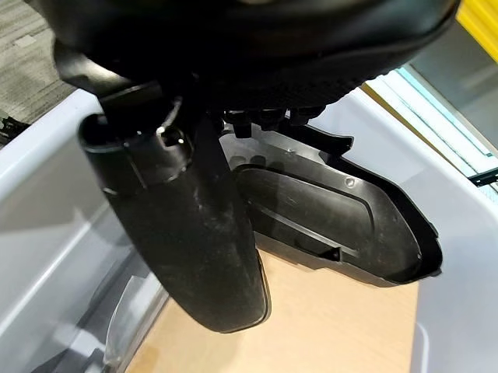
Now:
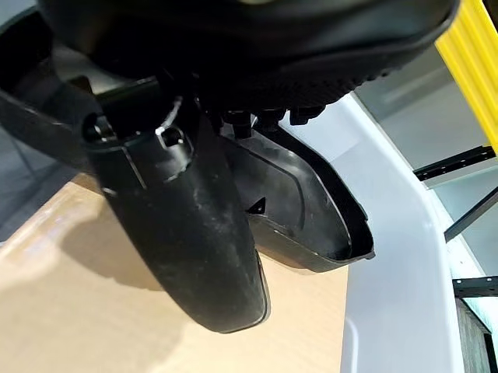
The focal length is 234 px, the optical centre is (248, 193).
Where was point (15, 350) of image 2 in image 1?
[200, 340]
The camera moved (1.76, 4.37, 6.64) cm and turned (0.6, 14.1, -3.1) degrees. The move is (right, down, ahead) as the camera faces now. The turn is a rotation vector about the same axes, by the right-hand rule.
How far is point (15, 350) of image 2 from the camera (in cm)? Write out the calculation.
In image 1: (200, 340)
Lens distortion: too large to triangulate
Estimated depth ≈ 10.5 cm
